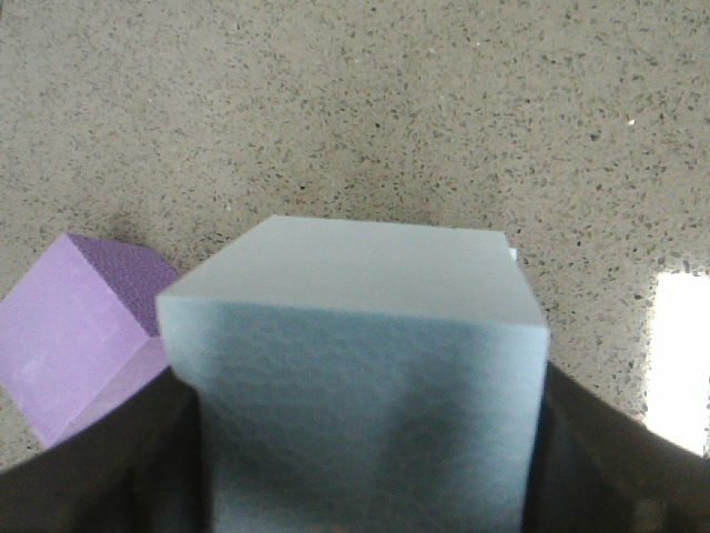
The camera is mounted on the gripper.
How far is pixel 508,52 beyond pixel 639,478 as seen from the camera, in millimeters? Just the number.
=> 178
Who is nearer to the camera, pixel 179,43 or pixel 190,500?
=> pixel 190,500
From the camera, how far is pixel 544,252, in millimeters? Just the number.
=> 226
hey which is further back, pixel 650,23 or pixel 333,328
=> pixel 650,23
need distance pixel 544,252 to pixel 650,23
(Unit: millimeters) Just the number.
=> 106
